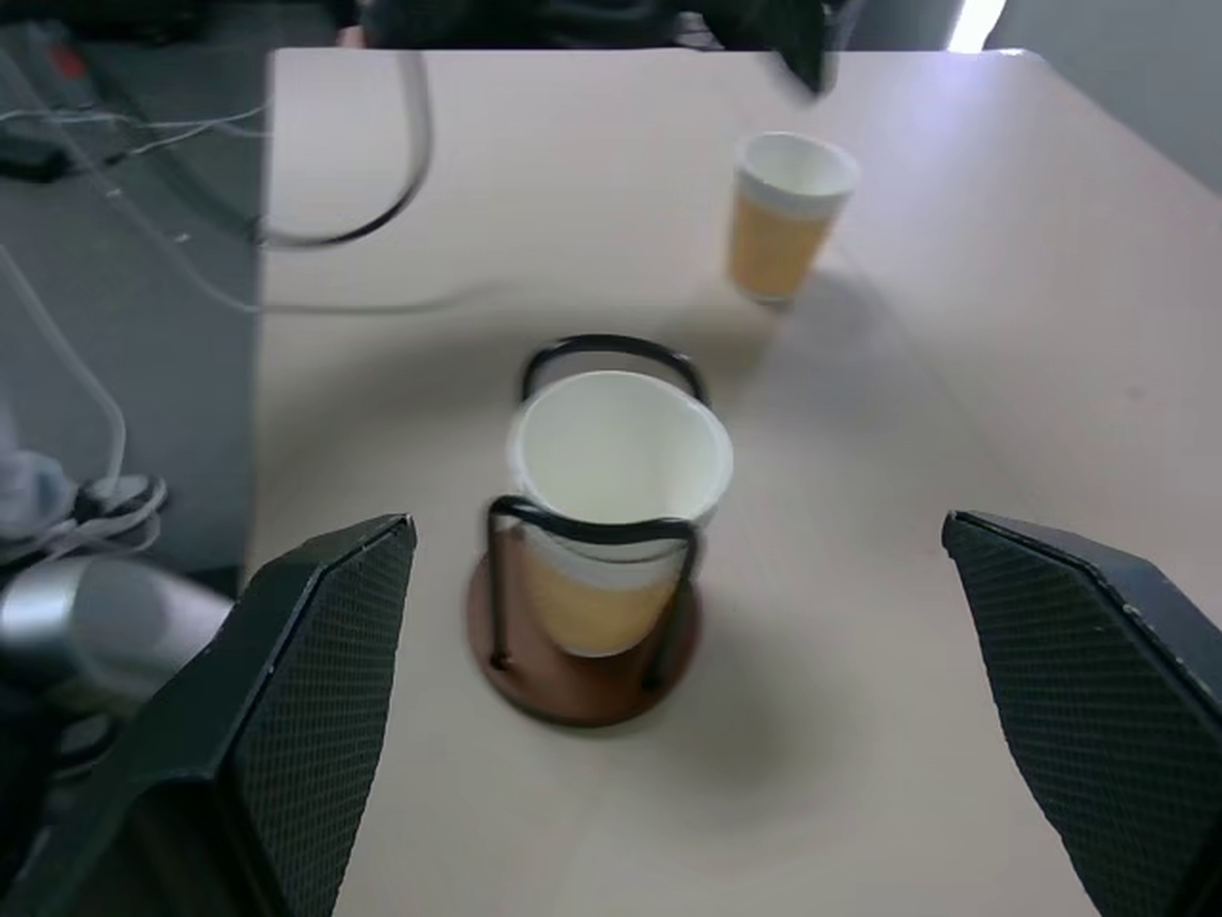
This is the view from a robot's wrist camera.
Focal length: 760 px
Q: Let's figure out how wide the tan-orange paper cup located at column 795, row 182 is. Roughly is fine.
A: approximately 6 centimetres
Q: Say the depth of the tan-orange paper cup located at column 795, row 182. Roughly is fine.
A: approximately 47 centimetres
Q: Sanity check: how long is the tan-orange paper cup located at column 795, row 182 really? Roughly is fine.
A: approximately 10 centimetres
